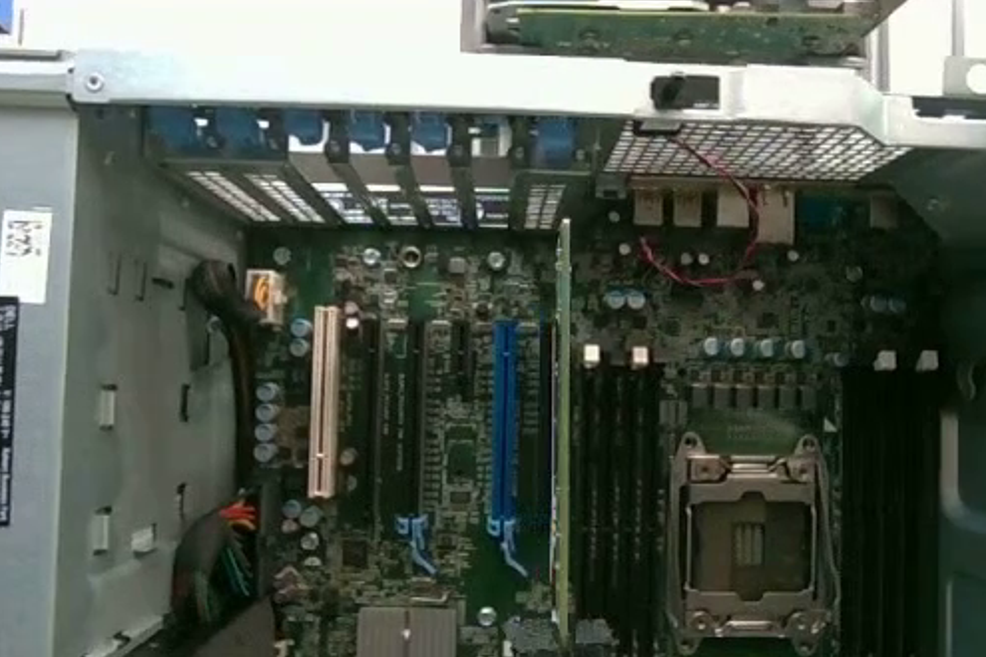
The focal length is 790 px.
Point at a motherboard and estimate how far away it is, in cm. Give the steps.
Pixel: (730, 393)
Opposite edges: (257, 470), (932, 478)
Apparent size = √((932 − 257)² + (478 − 470)²) = 675 px
Physical size ≈ 31.6 cm
Depth = focal length × physical size ÷ apparent size = 790 × 31.6 ÷ 675 = 37.0 cm
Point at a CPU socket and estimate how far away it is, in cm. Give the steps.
Pixel: (751, 546)
Opposite edges: (751, 635), (754, 456)
Apparent size = √((754 − 751)² + (635 − 456)²) = 179 px
Physical size ≈ 8.2 cm
Depth = focal length × physical size ÷ apparent size = 790 × 8.2 ÷ 179 = 36.2 cm
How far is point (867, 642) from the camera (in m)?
0.363
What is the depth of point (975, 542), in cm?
34.3
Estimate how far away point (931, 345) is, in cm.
37.1
